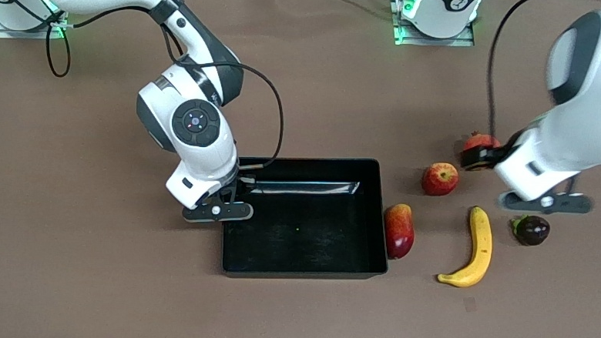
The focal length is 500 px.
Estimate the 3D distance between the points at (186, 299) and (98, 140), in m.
0.427
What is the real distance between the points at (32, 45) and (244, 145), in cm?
59.5
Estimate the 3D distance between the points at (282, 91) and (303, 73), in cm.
7.5
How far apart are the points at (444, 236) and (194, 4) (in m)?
0.821
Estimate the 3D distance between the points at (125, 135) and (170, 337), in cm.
47.3
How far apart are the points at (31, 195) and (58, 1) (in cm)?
53.8
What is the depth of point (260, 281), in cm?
106.0
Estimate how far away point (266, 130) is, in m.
1.176
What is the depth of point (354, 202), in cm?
111.6
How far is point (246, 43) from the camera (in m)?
1.236
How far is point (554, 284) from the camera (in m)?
1.058
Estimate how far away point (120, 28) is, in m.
1.263
